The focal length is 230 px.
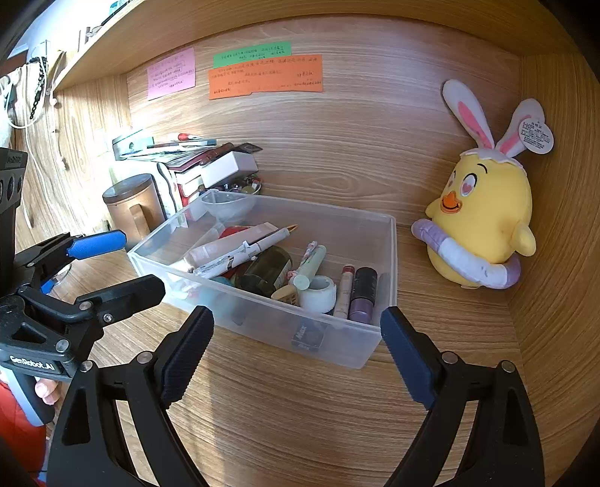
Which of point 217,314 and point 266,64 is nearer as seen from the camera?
point 217,314

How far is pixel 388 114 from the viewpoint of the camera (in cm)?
27.9

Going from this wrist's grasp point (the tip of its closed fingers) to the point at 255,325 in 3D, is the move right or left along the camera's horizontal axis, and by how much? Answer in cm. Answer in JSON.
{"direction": "left", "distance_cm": 3.5}

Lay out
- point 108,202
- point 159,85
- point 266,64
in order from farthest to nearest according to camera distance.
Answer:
point 159,85 > point 266,64 > point 108,202

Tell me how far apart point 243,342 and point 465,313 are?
0.257 metres

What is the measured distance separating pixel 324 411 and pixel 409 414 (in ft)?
0.243

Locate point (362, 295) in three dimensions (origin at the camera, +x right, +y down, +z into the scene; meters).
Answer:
(0.068, 0.047, 0.225)

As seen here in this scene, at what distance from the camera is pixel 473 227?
0.192m

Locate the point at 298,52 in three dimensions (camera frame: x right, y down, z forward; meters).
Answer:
(0.004, -0.295, 0.256)

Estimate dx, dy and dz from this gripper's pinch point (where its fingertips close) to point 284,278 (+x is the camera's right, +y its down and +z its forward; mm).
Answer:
(-13, -5, 114)

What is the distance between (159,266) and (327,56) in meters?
0.349

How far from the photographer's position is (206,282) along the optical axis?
0.571 ft

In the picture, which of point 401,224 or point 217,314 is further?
point 401,224

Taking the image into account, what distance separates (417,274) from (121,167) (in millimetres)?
499

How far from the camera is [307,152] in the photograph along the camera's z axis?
356mm

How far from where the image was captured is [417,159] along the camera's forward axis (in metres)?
0.302

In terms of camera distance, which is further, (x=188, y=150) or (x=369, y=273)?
(x=188, y=150)

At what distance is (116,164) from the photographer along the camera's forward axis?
29.8 centimetres

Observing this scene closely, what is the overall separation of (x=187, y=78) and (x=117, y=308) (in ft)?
1.446

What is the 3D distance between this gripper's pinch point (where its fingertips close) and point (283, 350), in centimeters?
9.7

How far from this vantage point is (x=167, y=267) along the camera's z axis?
0.612 ft

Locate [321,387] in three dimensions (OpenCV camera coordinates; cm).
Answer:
(2.2, 11.9, 17.3)

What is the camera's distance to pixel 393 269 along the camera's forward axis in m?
0.184

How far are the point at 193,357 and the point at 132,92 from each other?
0.605 meters

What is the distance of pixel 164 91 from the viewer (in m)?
0.343

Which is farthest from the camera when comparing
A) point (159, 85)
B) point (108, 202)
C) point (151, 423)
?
point (159, 85)

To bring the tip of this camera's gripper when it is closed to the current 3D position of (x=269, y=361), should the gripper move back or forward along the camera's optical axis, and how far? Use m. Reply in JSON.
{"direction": "forward", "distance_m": 0.065}
